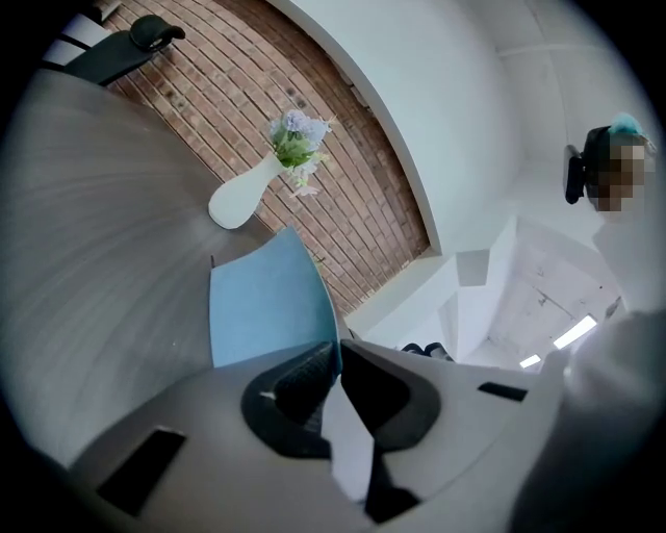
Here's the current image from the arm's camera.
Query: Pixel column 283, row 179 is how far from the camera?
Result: ~0.581 m.
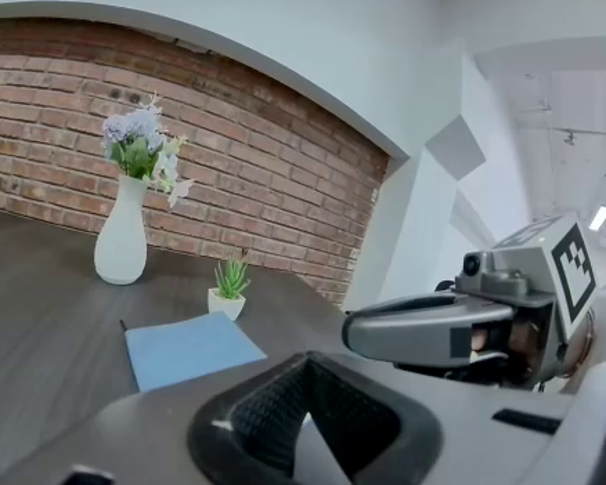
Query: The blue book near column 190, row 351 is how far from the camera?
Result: ~0.233 m.
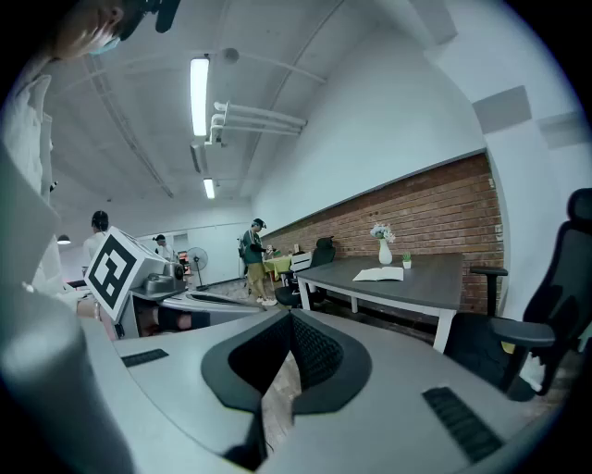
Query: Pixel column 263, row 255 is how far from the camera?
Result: ~2.671 m.
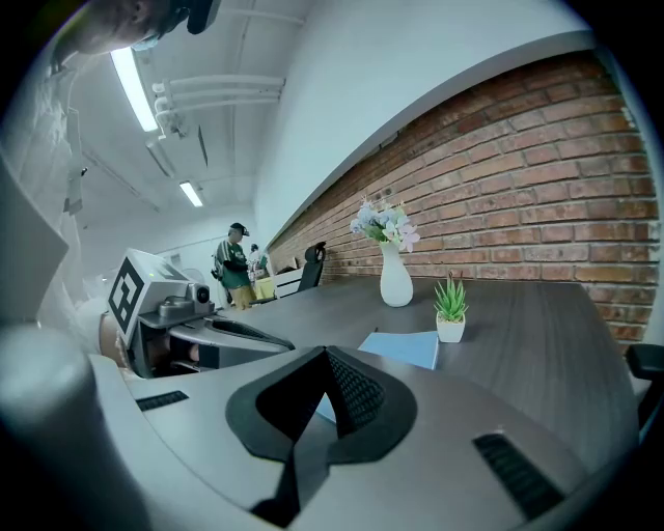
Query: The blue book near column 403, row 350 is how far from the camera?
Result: ~0.259 m.
